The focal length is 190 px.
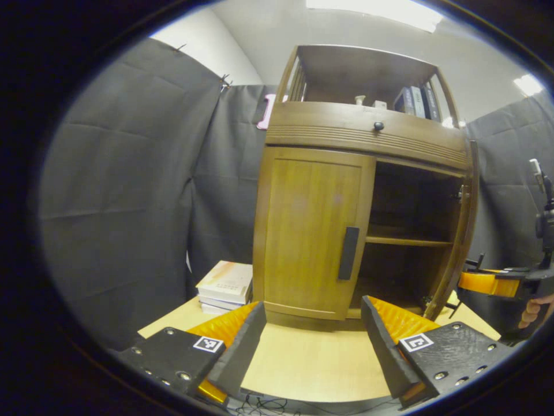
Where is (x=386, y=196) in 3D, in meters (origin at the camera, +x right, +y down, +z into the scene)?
(0.497, -0.061, 0.731)

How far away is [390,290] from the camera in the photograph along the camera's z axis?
0.603 metres

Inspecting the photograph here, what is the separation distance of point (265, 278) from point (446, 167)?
0.649 metres

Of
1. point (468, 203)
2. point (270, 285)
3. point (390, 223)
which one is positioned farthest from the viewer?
point (390, 223)

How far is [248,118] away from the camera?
3.576 feet

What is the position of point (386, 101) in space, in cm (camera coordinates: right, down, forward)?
(54.9, -65.9, 70.0)

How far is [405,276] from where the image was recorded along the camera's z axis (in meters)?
0.645

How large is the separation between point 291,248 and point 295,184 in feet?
0.643

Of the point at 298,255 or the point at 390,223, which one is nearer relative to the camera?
the point at 298,255

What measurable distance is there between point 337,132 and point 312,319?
2.420 ft

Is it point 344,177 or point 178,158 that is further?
point 178,158

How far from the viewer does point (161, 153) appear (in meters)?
0.805

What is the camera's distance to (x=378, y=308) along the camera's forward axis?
10.6cm

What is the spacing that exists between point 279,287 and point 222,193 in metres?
0.747

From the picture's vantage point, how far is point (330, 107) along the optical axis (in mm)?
438

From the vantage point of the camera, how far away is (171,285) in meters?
0.847

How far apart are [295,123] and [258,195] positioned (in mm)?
250

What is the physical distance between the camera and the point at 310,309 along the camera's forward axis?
0.493 m

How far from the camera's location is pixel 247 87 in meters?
1.095

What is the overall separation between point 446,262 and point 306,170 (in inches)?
20.77

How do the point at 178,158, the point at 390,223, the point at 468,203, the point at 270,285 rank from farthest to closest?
the point at 178,158
the point at 390,223
the point at 270,285
the point at 468,203

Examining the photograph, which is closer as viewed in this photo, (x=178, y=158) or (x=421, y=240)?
(x=421, y=240)

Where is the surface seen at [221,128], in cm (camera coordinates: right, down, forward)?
(-38.5, -58.4, 107.9)
